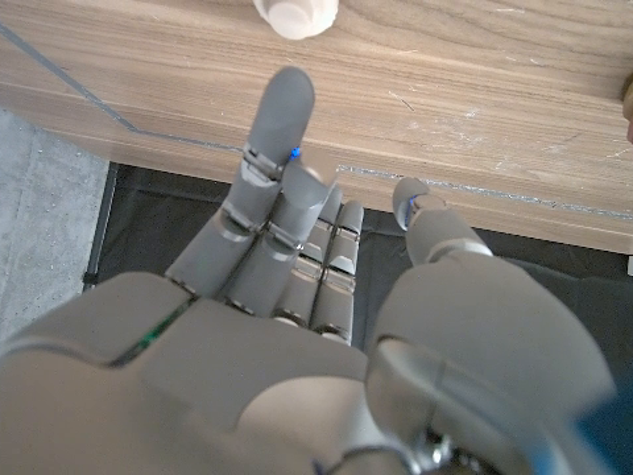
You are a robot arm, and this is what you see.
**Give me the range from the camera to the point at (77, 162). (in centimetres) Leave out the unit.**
64

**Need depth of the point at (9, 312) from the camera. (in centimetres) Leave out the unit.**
54

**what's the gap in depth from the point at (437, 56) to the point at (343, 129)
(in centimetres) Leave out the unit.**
13

